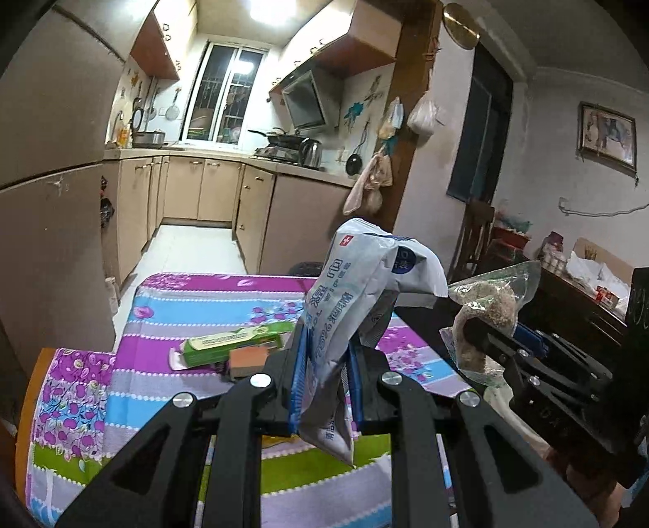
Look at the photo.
<question>What's the distance from my viewpoint to the bag at (486,312)? I need it in millimeters. No need to be exact. Answer in a sentence.</question>
<answer>The picture puts the bag at (486,312) at a depth of 146 mm.</answer>
<question>How far would I have to move to get from the striped floral cloth at (192,303) to the green box at (237,343) in a straight line? I need it in millimeters. No need to be exact. Answer in a sentence.</question>
<answer>The segment joining the striped floral cloth at (192,303) and the green box at (237,343) has a length of 196 mm.</answer>
<question>Compare the orange sponge block at (248,362) with the spot at (489,202): which one is closer to the camera? Answer in a sentence.</question>
<answer>Of the orange sponge block at (248,362) and the spot at (489,202), nearest the camera position is the orange sponge block at (248,362).</answer>
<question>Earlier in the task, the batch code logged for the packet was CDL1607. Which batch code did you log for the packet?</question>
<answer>CDL1607</answer>
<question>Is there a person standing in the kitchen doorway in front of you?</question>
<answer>No, nobody is there.</answer>
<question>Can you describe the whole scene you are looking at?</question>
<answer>A silver and white packet is between my gripper's jaws, above a table covered with a colourful striped floral cloth that has a green box and an orange-brown block on it. Behind it is a kitchen with beige cabinets, a window and a kettle on the counter. To the right are a cluttered wooden table and a framed picture on the wall.</answer>
<question>How do the spot at (305,127) and the striped floral cloth at (192,303) compare, which is closer to the camera? Answer in a sentence.</question>
<answer>For the spot at (305,127) versus the striped floral cloth at (192,303), closer to the camera is the striped floral cloth at (192,303).</answer>
